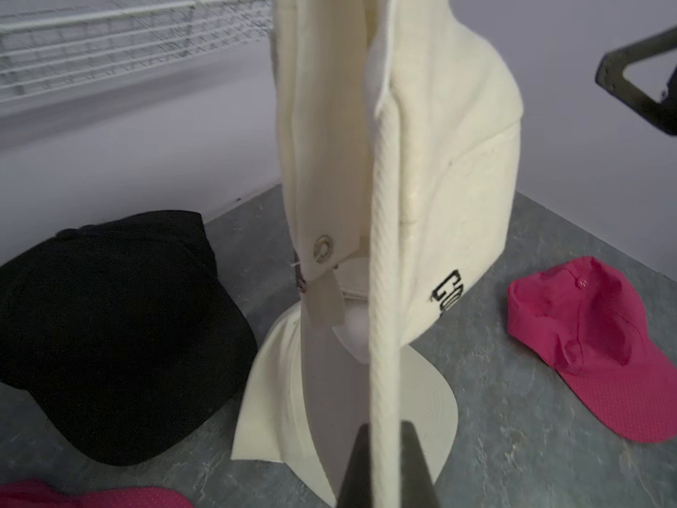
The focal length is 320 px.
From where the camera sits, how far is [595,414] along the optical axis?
0.361 m

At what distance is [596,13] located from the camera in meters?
0.464

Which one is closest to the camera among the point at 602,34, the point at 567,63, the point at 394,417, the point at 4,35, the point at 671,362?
the point at 394,417

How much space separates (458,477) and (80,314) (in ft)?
1.269

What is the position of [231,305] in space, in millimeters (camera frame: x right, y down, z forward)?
(-128, 59, 415)

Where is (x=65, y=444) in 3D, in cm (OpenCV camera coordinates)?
(-26.0, 17.2, 34.3)

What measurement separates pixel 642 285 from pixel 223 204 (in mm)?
726

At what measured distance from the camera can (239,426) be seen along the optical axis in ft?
1.041

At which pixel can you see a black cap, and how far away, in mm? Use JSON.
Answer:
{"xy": [98, 334], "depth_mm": 315}

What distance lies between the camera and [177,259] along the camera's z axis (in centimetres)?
35.7

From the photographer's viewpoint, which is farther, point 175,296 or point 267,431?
point 175,296

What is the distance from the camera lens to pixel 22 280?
0.984 feet

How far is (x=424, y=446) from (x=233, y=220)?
1.337ft

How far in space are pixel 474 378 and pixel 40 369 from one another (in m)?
0.441

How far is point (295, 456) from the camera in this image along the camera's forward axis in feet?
1.077

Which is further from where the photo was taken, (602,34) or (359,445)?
(602,34)

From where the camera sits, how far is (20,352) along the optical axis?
30.1 centimetres

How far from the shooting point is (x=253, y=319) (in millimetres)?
434
